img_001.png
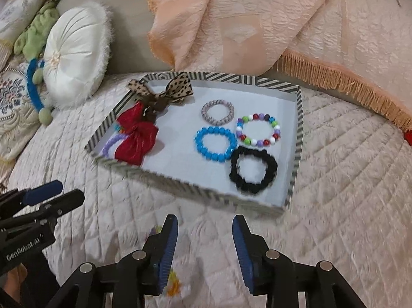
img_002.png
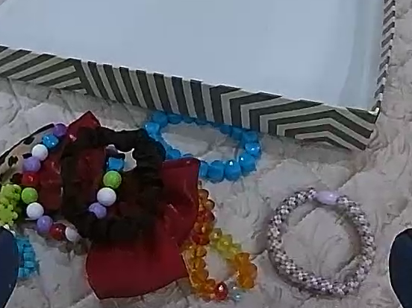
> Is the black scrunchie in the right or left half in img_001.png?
right
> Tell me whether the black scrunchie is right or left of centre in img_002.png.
left
